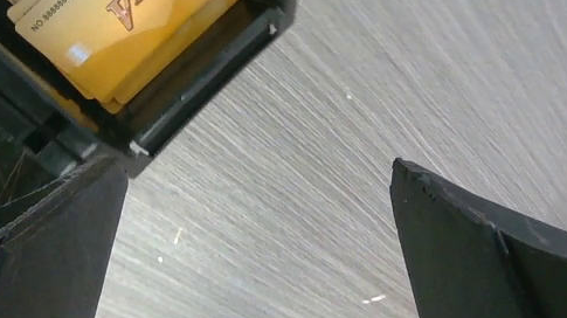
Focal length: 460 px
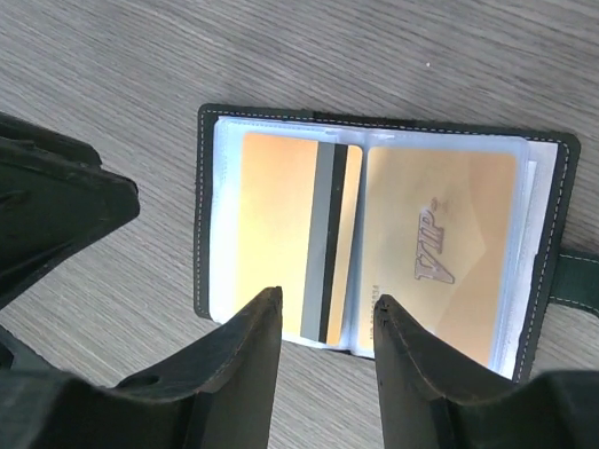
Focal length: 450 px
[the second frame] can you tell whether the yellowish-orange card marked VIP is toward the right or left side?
right
